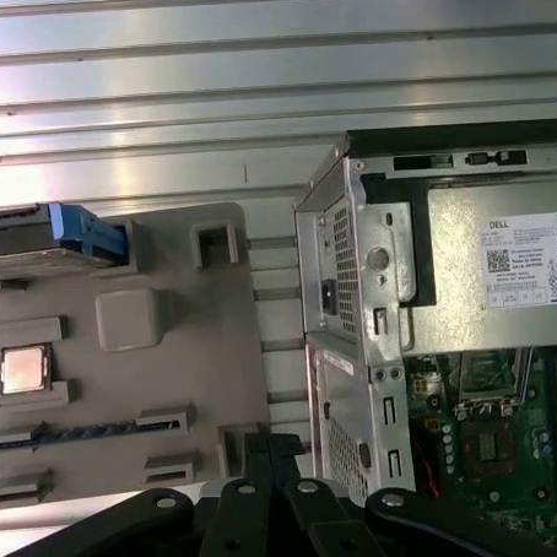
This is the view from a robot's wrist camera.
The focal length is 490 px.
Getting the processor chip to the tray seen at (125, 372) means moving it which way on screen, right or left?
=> right
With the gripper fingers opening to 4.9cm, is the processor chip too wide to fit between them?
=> no
